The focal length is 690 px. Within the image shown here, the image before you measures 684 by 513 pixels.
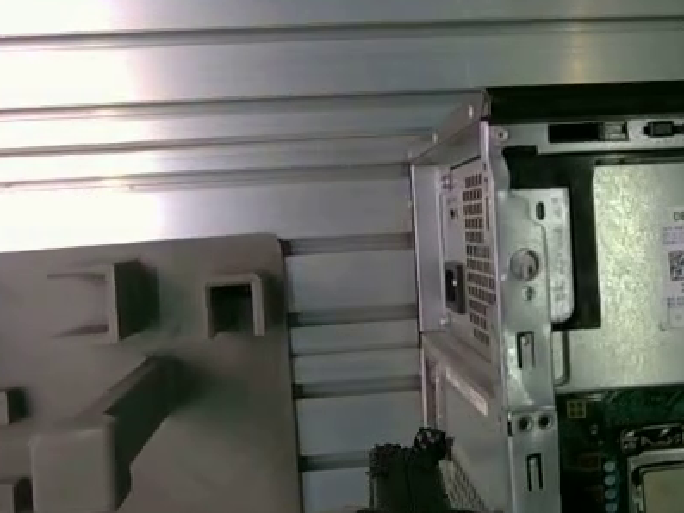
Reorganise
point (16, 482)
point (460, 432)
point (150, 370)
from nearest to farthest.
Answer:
1. point (460, 432)
2. point (150, 370)
3. point (16, 482)

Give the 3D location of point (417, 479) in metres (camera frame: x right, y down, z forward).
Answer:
(0.016, 0.047, 0.148)

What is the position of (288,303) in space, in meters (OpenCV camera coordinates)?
(-0.029, 0.026, 0.381)

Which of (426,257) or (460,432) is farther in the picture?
(426,257)

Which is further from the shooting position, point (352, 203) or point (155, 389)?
point (352, 203)

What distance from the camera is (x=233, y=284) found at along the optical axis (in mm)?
338

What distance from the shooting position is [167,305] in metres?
0.371

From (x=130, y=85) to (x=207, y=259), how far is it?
0.105 m

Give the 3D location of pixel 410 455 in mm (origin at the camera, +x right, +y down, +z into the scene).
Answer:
(16, 47, 164)

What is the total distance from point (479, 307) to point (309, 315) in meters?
0.114

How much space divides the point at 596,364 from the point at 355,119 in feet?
0.666

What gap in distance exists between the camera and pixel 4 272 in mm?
366

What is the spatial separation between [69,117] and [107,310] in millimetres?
115

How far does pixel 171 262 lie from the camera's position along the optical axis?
371mm

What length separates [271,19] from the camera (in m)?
0.375

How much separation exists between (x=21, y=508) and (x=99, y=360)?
8.5 centimetres

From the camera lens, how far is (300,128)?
0.378m

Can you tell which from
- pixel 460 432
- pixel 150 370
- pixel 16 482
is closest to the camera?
pixel 460 432

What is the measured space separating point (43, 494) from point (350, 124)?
0.235 m

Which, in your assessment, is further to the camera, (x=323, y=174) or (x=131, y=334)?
(x=323, y=174)

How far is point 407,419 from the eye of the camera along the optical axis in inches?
15.23

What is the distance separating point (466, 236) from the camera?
31.6 cm

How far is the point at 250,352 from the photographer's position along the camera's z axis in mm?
374
